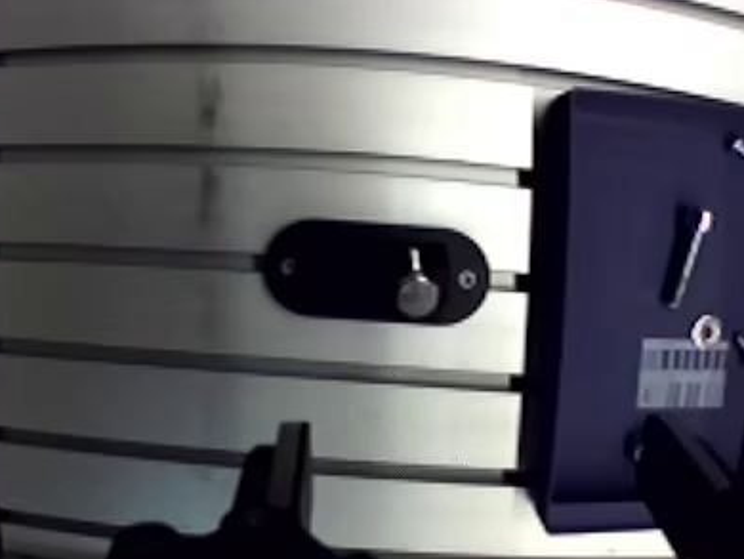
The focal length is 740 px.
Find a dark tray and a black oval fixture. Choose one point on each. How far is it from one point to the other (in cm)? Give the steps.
Dark tray: at (598, 279), depth ≈ 33.5 cm
Black oval fixture: at (376, 271), depth ≈ 33.2 cm
Offset in the image plane ≈ 10.6 cm
Depth offset = 33.5 - 33.2 = 0.3 cm
Total distance = √(offset in the image plane² + depth offset²) = √(10.6² + 0.3²) = 10.6 cm
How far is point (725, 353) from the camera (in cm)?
34.2
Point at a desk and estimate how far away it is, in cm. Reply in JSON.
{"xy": [157, 205], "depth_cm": 33.6}
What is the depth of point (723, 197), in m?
0.325
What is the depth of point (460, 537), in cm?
37.3
